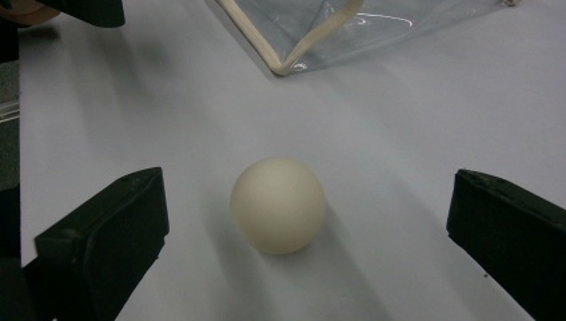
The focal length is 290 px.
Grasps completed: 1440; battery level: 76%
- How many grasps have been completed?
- 1440 grasps
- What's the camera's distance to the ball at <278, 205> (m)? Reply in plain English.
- Maybe 0.107 m.
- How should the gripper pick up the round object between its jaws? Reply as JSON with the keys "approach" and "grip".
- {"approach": "center the jaws on either side of it before closing", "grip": "close slowly and gently so it doesn't roll away or get crushed"}
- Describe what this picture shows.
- A plain off-white ball sits on a pale surface between two black gripper jaws, with a clear plastic item with beige edging behind it.
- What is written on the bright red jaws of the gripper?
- The jaws are black, with no visible writing.
